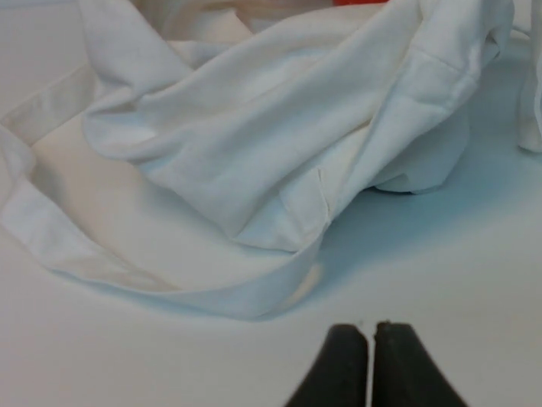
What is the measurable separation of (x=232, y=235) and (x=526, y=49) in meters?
0.243

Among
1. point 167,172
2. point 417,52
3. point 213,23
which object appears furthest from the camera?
point 213,23

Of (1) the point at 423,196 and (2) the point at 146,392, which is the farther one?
(1) the point at 423,196

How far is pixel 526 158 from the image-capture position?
0.354 metres

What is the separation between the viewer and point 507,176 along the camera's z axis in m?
0.346

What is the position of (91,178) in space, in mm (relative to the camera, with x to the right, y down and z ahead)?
(-96, -13, 390)

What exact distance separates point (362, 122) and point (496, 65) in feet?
0.637

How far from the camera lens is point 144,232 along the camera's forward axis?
35.1 centimetres

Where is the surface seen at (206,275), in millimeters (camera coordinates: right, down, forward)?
(-29, 33, 322)

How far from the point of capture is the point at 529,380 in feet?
0.844

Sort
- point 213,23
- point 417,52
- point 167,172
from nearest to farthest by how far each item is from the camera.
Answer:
point 417,52, point 167,172, point 213,23

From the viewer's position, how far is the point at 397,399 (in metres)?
0.088

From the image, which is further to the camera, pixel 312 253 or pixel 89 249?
pixel 89 249

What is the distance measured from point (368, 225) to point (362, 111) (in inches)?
3.14

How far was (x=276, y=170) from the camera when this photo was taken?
0.930 ft

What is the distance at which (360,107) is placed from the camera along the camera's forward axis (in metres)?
0.270

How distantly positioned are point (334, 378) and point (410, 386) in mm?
10

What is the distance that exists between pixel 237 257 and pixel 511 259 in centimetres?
12.7

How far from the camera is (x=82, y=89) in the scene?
44.5 cm

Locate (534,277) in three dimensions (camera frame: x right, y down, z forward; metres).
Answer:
(0.116, 0.033, 0.295)

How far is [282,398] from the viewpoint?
268 mm

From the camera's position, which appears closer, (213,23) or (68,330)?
(68,330)

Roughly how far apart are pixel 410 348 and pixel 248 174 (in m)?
0.192
